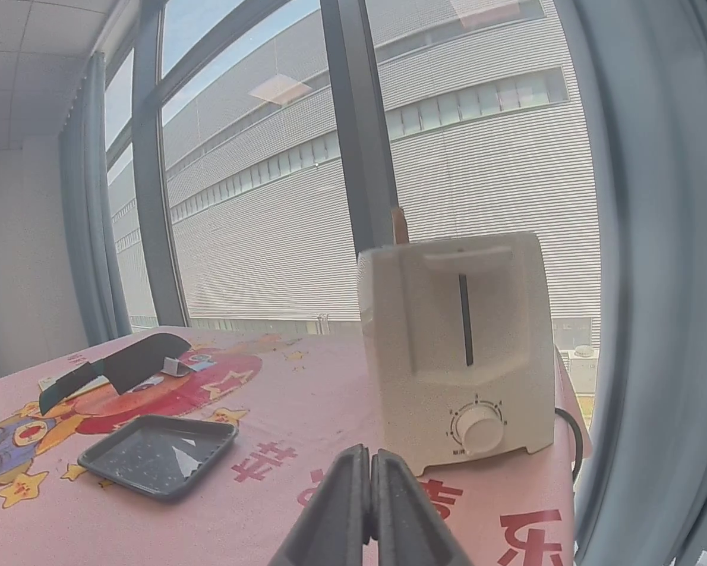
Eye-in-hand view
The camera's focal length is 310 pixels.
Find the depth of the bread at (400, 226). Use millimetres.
about 273 mm
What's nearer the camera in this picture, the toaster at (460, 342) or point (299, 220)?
the toaster at (460, 342)
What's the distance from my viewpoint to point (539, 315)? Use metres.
about 0.174 m
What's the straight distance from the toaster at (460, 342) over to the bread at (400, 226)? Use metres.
about 0.129 m
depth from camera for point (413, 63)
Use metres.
about 0.721 m
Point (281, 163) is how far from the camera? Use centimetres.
about 104.5 cm
